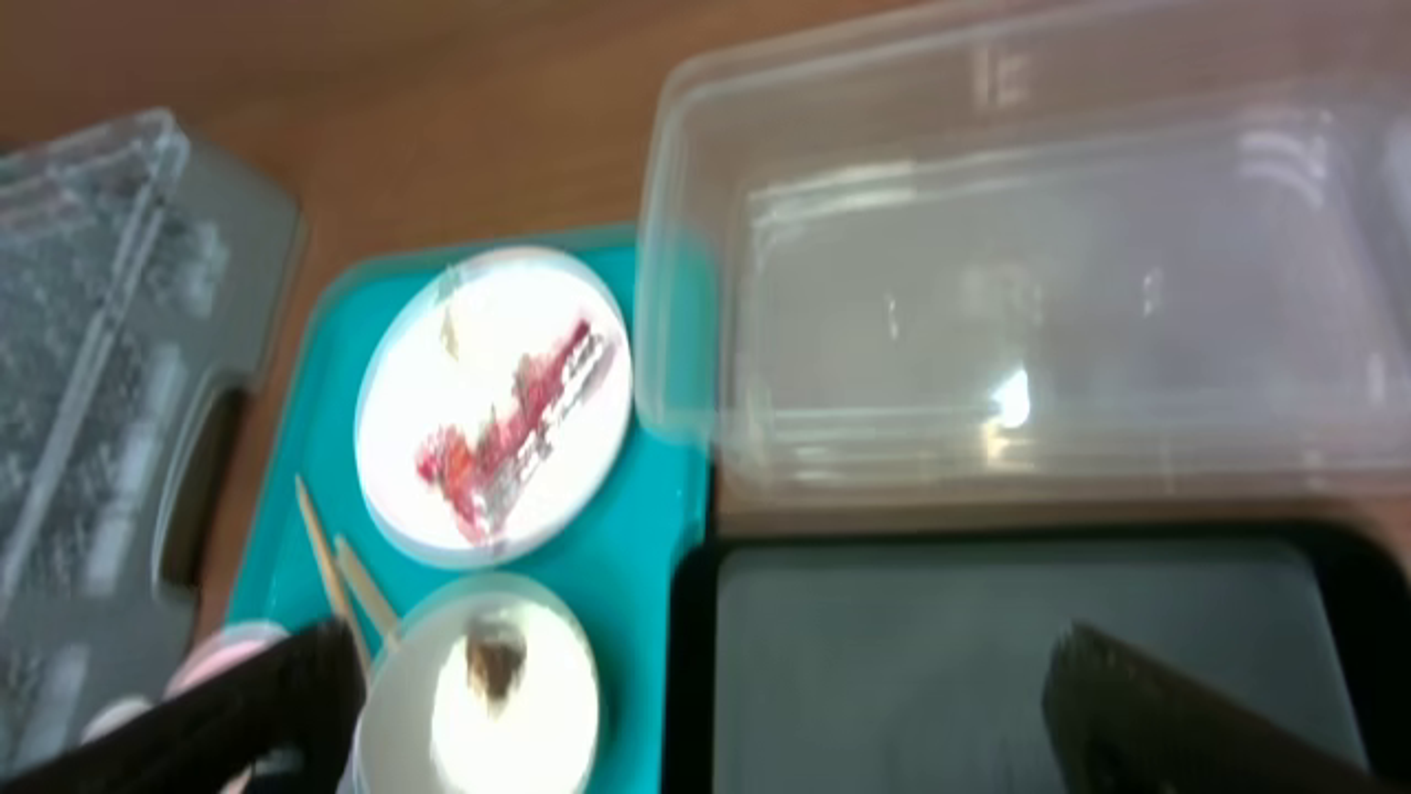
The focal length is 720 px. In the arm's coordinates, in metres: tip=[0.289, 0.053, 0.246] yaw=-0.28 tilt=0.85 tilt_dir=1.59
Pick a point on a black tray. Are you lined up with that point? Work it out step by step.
Black tray: pixel (1266, 605)
Where the gripper would land, going straight down: (876, 669)
Error right in the picture ≈ 0.152 m
Error up in the picture ≈ 0.024 m
Picture right, in the arm's axes = (cos(yaw), sin(yaw)) = (cos(-0.28), sin(-0.28)) = (0.961, -0.276)
Picture up, in the arm's axes = (-sin(yaw), cos(yaw)) = (0.276, 0.961)
Move = error right × picture right + error up × picture up = 0.152 × (0.961, -0.276) + 0.024 × (0.276, 0.961) = (0.153, -0.019) m
Target = tip + move = (0.289, 0.053) + (0.153, -0.019) = (0.442, 0.034) m
Distance to move = √(0.153² + (-0.019)²) = 0.154 m
Lined up (within 0.02 m)? 0.154 ≥ 0.02, so no
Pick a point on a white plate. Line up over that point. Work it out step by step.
White plate: pixel (525, 290)
Where the gripper would land, going straight down: (876, 669)
Error right in the picture ≈ -0.201 m
Error up in the picture ≈ 0.223 m
Picture right, in the arm's axes = (cos(yaw), sin(yaw)) = (cos(-0.28), sin(-0.28)) = (0.961, -0.276)
Picture up, in the arm's axes = (-sin(yaw), cos(yaw)) = (0.276, 0.961)
Move = error right × picture right + error up × picture up = -0.201 × (0.961, -0.276) + 0.223 × (0.276, 0.961) = (-0.132, 0.270) m
Target = tip + move = (0.289, 0.053) + (-0.132, 0.270) = (0.157, 0.323) m
Distance to move = √((-0.132)² + 0.270²) = 0.301 m
Lined up to begin with (within 0.02 m)? 0.301 ≥ 0.02, so no
